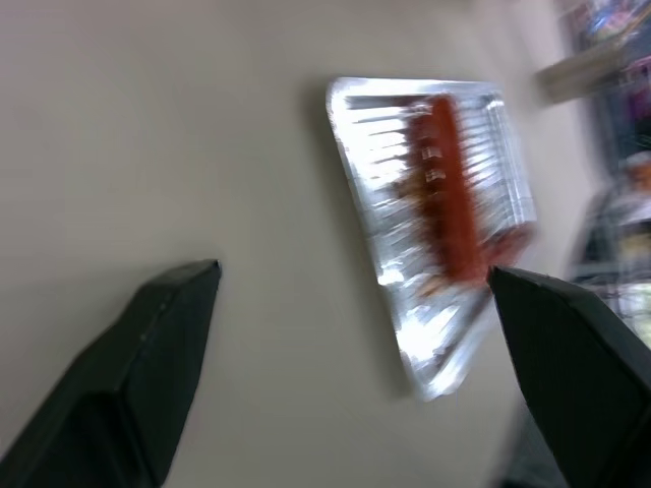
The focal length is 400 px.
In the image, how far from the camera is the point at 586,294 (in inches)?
2.90

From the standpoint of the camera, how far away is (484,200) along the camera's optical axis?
0.272 meters

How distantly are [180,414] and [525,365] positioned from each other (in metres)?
0.070

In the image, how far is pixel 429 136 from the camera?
0.209 metres

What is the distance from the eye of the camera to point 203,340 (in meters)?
0.090

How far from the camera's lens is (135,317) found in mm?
67

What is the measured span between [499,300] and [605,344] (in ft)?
0.117

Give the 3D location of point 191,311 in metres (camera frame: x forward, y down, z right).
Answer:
(0.081, 0.013, -0.027)

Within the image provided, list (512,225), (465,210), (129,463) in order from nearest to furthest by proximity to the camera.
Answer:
(129,463) → (465,210) → (512,225)

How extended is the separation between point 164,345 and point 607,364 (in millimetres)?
71

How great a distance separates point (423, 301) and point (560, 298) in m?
0.124

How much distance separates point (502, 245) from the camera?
0.275 meters

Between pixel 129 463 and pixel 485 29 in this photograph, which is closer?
pixel 129 463

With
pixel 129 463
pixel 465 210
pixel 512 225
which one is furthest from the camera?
pixel 512 225

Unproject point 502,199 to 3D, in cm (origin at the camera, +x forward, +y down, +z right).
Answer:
(29.7, -3.5, 13.3)

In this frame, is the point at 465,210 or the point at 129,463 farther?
the point at 465,210

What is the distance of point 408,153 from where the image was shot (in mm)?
199

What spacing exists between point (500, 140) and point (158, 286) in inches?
11.97

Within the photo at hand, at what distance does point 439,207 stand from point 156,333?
0.560ft

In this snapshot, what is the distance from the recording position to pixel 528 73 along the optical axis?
38.3 centimetres

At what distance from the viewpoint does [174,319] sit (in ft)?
0.236

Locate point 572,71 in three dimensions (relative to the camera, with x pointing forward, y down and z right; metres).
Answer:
(0.423, -0.188, 0.266)
